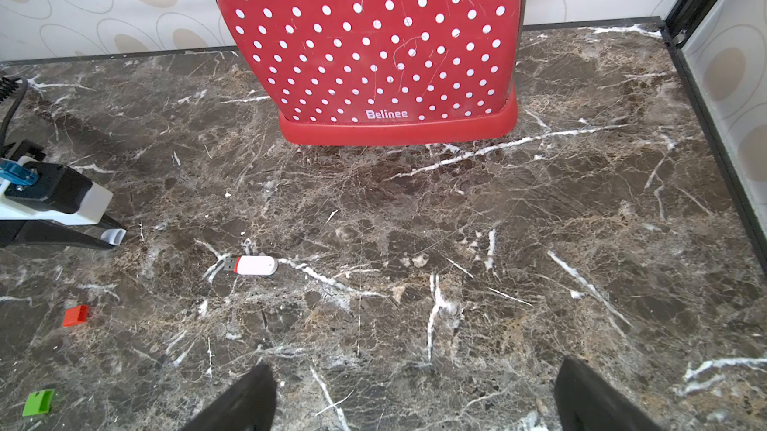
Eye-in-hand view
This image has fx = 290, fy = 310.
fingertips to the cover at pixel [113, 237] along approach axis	8.8 inches
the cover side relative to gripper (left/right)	Left
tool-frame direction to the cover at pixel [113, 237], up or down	Down
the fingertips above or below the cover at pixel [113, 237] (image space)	Below
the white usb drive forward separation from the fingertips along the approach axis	7.2 inches
